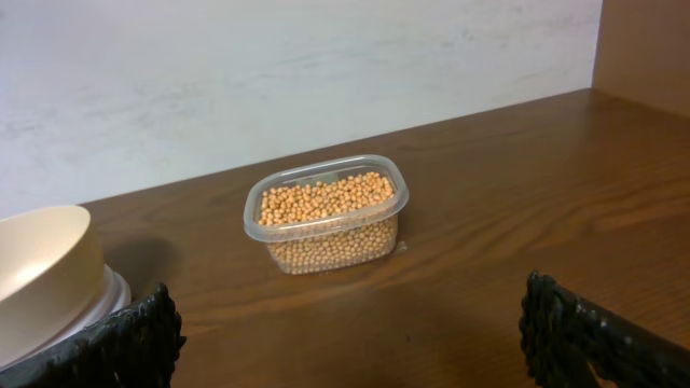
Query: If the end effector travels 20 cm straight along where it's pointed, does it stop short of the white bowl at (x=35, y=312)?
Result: No
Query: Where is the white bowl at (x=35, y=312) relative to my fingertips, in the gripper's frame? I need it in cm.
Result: You'd move 22.8 cm left, 11.6 cm down and 12.3 cm forward.
